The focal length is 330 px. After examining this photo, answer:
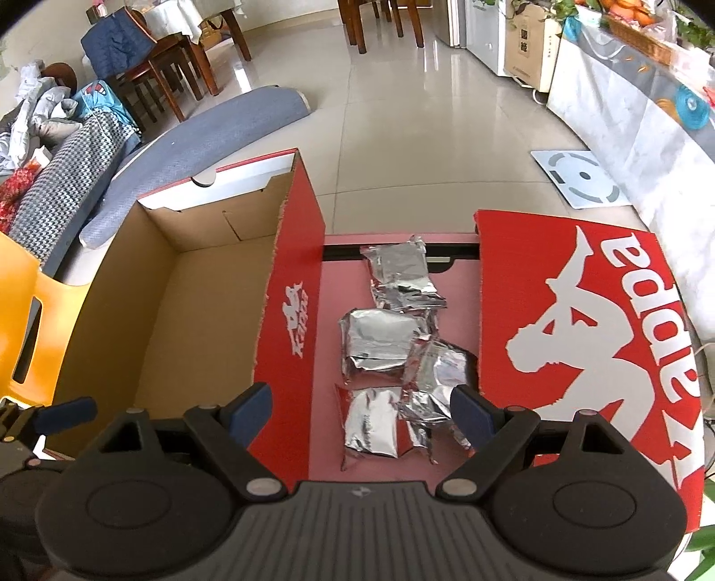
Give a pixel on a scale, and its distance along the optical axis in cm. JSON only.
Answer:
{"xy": [581, 178], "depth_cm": 73.5}

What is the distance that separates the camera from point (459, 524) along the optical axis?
0.045m

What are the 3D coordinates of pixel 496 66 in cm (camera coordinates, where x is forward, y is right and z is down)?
(111.4, 61.9, -110.3)

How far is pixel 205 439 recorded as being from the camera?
0.070 metres

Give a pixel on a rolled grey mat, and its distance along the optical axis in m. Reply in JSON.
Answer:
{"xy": [201, 148], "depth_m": 0.999}

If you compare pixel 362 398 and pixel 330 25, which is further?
pixel 330 25

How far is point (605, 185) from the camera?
711mm

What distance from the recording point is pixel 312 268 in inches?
13.23

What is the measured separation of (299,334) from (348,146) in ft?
2.862

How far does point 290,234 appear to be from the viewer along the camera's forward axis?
0.889 ft

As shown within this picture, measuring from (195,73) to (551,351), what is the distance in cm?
235.2

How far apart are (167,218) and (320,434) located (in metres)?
0.336

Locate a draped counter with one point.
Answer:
[647,125]

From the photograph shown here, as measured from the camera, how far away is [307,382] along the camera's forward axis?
11.45 inches

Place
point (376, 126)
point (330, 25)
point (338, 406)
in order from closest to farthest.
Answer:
1. point (338, 406)
2. point (376, 126)
3. point (330, 25)

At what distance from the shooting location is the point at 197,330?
361 millimetres

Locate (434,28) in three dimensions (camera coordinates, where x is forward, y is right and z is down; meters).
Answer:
(1.636, 0.510, -1.932)

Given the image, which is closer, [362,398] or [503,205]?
[362,398]

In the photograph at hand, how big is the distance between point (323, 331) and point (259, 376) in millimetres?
143

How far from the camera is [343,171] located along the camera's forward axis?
0.897 meters
